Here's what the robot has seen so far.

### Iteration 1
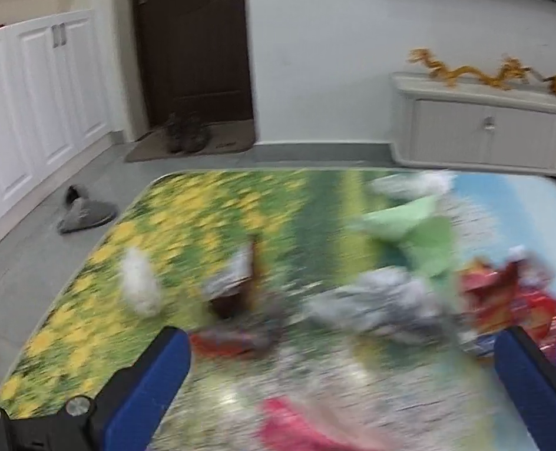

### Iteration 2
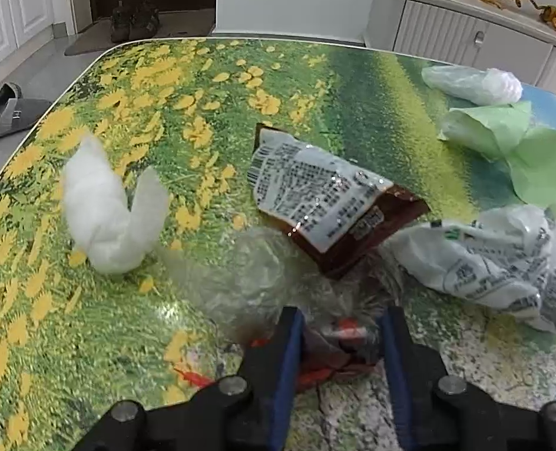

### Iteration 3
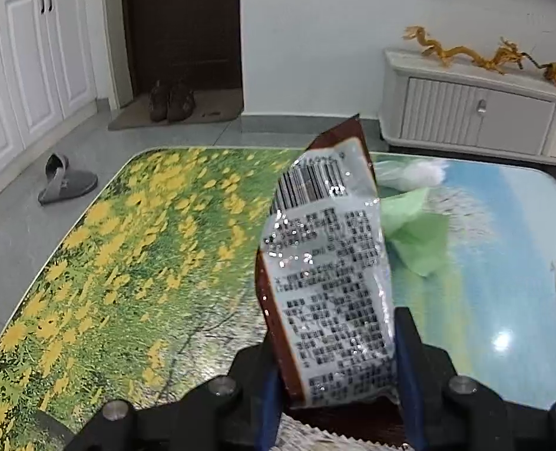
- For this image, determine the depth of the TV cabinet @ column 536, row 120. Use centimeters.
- 102.2 cm.
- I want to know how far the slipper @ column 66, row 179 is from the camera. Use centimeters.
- 127.4 cm.
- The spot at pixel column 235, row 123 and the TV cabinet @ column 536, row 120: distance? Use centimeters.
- 132.8 cm.
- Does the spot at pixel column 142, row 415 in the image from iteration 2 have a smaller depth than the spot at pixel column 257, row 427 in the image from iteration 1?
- Yes.
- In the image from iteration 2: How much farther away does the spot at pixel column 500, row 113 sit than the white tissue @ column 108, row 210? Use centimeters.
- 4.3 cm.
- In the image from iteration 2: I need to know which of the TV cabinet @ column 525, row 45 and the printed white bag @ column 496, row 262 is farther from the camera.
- The TV cabinet.
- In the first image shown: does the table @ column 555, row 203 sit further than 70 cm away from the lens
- No.
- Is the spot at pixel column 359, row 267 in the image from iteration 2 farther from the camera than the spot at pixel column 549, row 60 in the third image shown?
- No.
